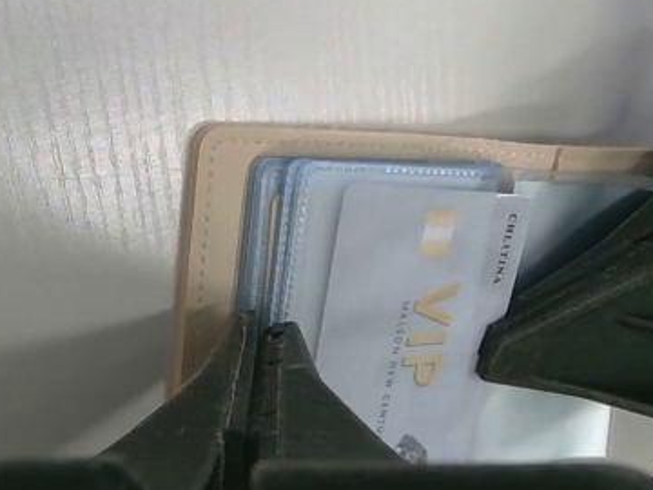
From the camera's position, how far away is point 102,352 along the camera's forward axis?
13.6 centimetres

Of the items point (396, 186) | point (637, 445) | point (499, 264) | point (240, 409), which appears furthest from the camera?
point (637, 445)

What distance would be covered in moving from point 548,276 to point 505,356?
0.088 feet

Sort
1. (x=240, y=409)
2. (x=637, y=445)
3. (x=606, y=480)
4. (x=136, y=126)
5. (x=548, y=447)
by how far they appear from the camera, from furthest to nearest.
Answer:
(x=637, y=445) → (x=548, y=447) → (x=136, y=126) → (x=240, y=409) → (x=606, y=480)

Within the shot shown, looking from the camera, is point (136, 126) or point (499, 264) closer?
point (136, 126)

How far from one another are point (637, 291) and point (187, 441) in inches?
5.28

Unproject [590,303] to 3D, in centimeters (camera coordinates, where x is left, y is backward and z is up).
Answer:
(-6.5, -17.7, -1.5)

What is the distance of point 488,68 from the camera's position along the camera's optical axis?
0.186 m

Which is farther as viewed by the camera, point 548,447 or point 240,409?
point 548,447

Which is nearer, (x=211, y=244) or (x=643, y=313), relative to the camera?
(x=211, y=244)

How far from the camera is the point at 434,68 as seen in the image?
173 millimetres

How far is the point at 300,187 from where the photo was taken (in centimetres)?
14.2

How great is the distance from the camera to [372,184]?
0.491 feet

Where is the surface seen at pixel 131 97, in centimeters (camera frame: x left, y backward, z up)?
(3.5, -12.5, 2.6)

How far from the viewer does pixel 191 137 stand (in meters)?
0.135

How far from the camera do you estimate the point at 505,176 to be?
173 mm

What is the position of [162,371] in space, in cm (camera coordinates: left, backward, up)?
(3.4, -14.6, -2.6)

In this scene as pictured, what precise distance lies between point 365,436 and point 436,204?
3.24 inches

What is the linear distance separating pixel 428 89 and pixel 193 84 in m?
0.065

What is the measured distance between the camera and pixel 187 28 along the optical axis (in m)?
0.128

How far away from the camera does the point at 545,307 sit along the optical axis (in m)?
0.180

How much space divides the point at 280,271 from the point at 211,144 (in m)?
0.030

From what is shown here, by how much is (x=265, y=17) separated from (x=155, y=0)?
0.024 metres
